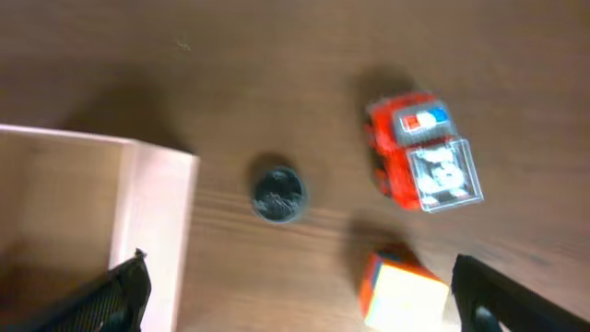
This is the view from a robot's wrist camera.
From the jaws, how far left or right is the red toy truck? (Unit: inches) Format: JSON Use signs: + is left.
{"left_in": -3.7}

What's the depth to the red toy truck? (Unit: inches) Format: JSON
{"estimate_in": 8.3}

